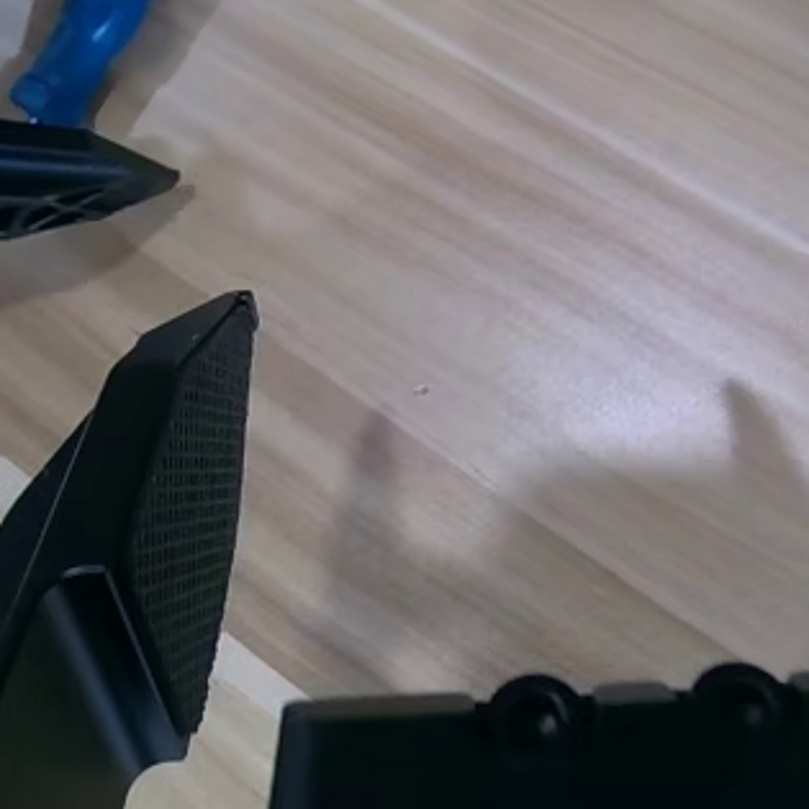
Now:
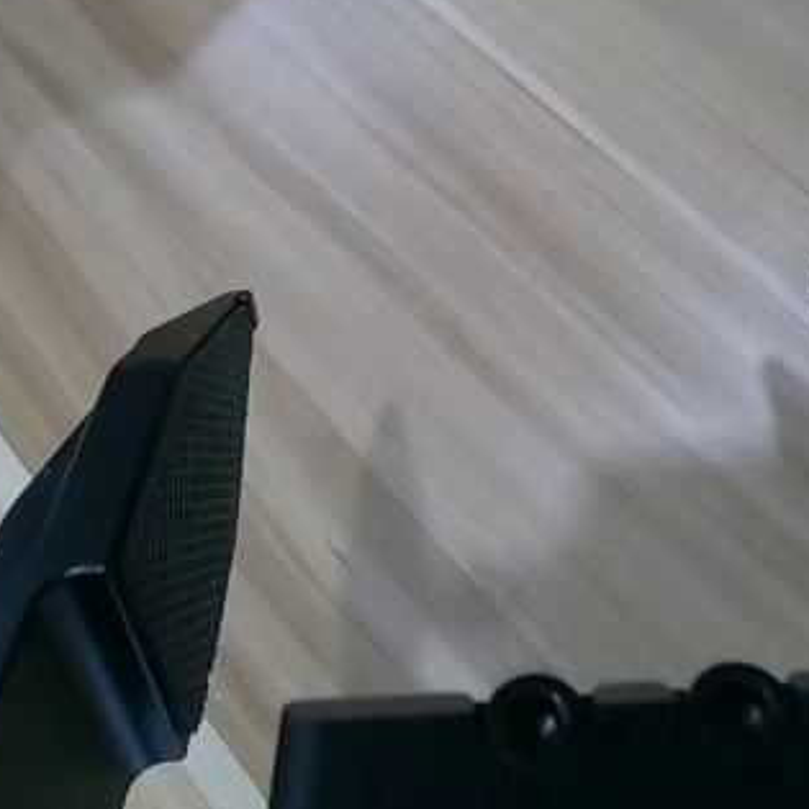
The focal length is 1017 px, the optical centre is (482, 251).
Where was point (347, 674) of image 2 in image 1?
hidden
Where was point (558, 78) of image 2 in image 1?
out of view
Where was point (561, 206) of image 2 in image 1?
[290, 27]
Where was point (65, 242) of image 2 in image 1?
out of view
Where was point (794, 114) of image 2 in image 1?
out of view
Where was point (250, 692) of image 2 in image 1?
hidden
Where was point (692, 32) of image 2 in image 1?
out of view
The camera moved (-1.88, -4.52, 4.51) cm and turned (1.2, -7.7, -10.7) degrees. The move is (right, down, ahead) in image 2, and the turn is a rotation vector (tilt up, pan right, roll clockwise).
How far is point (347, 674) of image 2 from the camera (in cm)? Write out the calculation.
Match in image 1: hidden, so can't triangulate
Depth ≈ 19.3 cm
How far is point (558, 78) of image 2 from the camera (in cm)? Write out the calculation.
Match in image 1: out of view, so can't triangulate
Depth ≈ 21.3 cm
